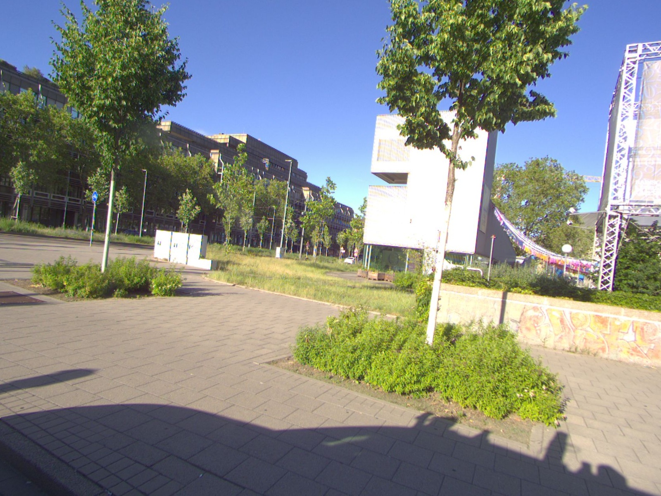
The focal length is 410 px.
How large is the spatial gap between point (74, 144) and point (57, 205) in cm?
1018

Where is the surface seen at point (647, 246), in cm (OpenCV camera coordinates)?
(1061, -4, 1379)

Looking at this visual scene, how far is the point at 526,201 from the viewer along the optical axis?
75010mm

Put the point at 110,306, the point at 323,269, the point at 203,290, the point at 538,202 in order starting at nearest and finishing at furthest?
the point at 110,306
the point at 203,290
the point at 323,269
the point at 538,202

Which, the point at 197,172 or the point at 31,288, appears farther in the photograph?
the point at 197,172

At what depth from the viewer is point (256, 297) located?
991 cm

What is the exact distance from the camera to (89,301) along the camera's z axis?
7314mm

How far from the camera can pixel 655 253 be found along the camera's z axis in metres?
14.2

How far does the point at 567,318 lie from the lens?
7787mm

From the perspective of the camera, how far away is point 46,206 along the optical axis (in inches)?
2456

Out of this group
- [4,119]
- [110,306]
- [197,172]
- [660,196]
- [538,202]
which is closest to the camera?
[110,306]

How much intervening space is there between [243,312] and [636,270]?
1370cm

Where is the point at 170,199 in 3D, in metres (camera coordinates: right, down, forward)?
(-28.53, -8.23, 72.73)

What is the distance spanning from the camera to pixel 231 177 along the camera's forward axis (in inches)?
1043

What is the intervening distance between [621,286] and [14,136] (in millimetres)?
61661

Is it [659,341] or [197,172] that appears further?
[197,172]

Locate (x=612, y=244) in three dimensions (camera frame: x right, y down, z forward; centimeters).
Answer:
(996, -12, 1455)

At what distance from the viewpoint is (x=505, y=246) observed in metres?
47.6

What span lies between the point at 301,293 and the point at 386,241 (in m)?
24.7

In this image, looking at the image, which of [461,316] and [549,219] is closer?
[461,316]

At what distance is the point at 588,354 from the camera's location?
758 centimetres

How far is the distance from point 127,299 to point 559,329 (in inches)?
327

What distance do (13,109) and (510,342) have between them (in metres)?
62.1
